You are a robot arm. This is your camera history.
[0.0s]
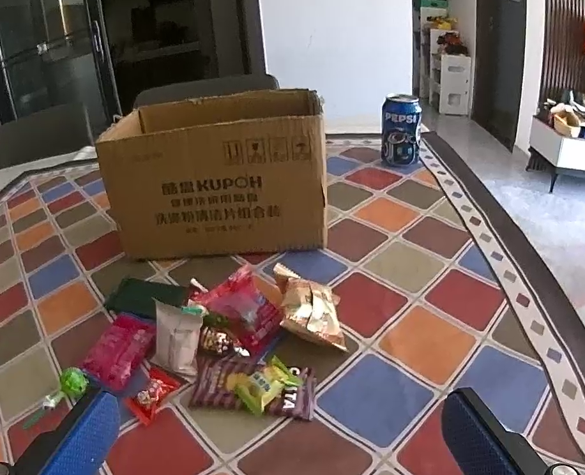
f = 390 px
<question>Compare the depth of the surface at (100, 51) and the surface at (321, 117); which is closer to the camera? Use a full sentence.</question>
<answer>Of the surface at (100, 51) and the surface at (321, 117), the one in front from the camera's view is the surface at (321, 117).</answer>
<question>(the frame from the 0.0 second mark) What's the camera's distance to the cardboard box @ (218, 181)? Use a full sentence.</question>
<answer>Seen from the camera, the cardboard box @ (218, 181) lies at a depth of 380 mm.</answer>
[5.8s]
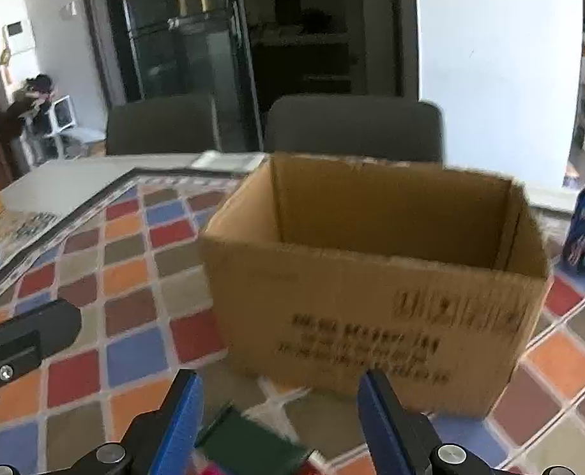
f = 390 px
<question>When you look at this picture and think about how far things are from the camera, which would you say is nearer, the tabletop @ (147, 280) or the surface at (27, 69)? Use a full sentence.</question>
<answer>Of the tabletop @ (147, 280) and the surface at (27, 69), the shallower in depth is the tabletop @ (147, 280).</answer>
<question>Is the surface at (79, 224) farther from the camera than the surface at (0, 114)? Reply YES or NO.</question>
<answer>NO</answer>
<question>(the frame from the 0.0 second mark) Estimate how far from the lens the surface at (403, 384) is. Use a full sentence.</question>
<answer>The surface at (403, 384) has a depth from the camera of 277 mm.</answer>
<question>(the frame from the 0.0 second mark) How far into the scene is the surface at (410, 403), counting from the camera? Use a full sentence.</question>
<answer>Judging by eye, the surface at (410, 403) is 261 mm from the camera.</answer>
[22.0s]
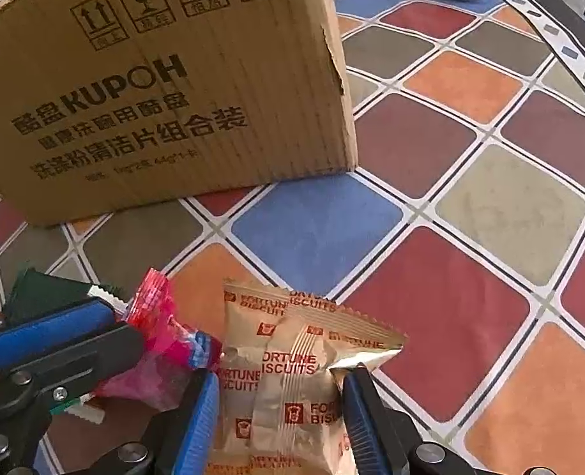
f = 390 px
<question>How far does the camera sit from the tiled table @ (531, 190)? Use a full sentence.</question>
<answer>The distance from the camera to the tiled table @ (531, 190) is 180 mm.</answer>
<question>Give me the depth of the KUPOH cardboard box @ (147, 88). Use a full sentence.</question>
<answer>From the lens, the KUPOH cardboard box @ (147, 88) is about 157 mm away.</answer>
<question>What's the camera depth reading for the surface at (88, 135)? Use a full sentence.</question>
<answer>From the lens, the surface at (88, 135) is about 177 mm away.</answer>
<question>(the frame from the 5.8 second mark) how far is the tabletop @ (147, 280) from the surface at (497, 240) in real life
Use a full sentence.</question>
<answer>The estimated distance from the tabletop @ (147, 280) to the surface at (497, 240) is 408 mm.</answer>
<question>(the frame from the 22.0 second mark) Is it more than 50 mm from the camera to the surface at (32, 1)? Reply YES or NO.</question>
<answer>YES</answer>
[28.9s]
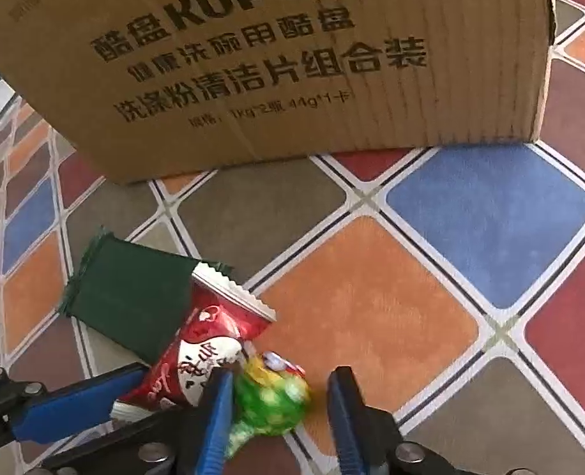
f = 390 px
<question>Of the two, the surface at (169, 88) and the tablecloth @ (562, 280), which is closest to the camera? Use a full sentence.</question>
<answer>Of the tablecloth @ (562, 280) and the surface at (169, 88), the one nearer the lens is the tablecloth @ (562, 280).</answer>
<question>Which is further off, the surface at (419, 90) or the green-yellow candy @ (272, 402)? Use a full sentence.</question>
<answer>Looking at the surface at (419, 90) and the green-yellow candy @ (272, 402), the one further back is the surface at (419, 90).</answer>
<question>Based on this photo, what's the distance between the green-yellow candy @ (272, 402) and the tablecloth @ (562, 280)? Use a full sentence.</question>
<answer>A straight line from the green-yellow candy @ (272, 402) to the tablecloth @ (562, 280) would be 107 mm long.</answer>
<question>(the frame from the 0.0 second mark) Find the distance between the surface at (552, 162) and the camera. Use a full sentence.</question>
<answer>Seen from the camera, the surface at (552, 162) lies at a depth of 2022 mm.</answer>
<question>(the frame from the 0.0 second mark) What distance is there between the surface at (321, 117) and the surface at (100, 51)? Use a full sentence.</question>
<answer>The surface at (321, 117) and the surface at (100, 51) sit about 1659 mm from each other.</answer>
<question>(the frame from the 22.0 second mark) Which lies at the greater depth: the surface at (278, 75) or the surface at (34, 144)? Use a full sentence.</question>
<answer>Ranking the surface at (278, 75) and the surface at (34, 144) by depth, the farther comes out as the surface at (34, 144).</answer>
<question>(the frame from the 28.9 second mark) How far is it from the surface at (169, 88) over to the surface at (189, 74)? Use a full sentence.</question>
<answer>The distance separating the surface at (169, 88) and the surface at (189, 74) is roughly 13 mm.</answer>
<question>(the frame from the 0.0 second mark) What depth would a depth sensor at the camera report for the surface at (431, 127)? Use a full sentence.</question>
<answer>The surface at (431, 127) lies at roughly 3157 mm from the camera.</answer>
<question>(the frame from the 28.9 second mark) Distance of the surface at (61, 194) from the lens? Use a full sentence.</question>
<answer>The depth of the surface at (61, 194) is 261 mm.</answer>
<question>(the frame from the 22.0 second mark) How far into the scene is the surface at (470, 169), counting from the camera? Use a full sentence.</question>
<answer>From the lens, the surface at (470, 169) is about 196 mm away.</answer>
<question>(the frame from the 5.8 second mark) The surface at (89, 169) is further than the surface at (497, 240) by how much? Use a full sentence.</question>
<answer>Measured from the camera, the surface at (89, 169) sits behind the surface at (497, 240) by 579 mm.</answer>
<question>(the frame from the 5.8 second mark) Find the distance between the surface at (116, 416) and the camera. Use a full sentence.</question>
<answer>From the lens, the surface at (116, 416) is about 307 mm away.</answer>
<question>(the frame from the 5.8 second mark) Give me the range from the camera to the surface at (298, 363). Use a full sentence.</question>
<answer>The scene depth at the surface at (298, 363) is 300 mm.</answer>
